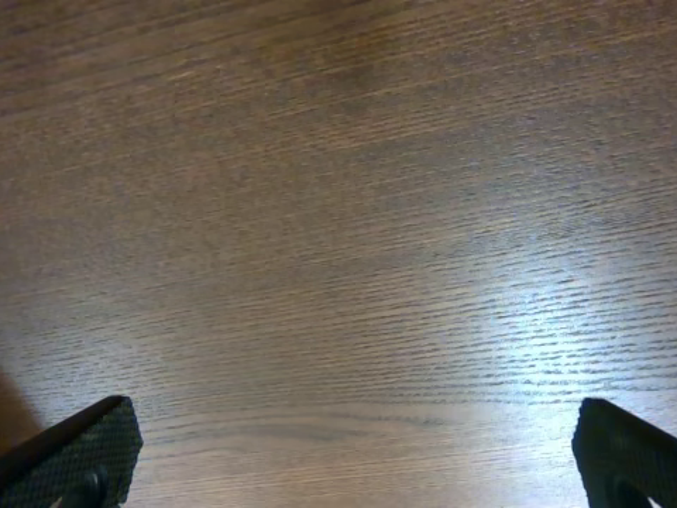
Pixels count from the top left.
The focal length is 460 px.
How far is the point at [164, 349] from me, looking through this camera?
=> 19.7 cm.
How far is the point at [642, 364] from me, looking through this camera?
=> 18.7 cm.
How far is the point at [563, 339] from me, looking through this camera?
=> 18.3 cm.
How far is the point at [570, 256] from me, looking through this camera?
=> 16.6 cm.
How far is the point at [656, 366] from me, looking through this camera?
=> 18.7 cm.
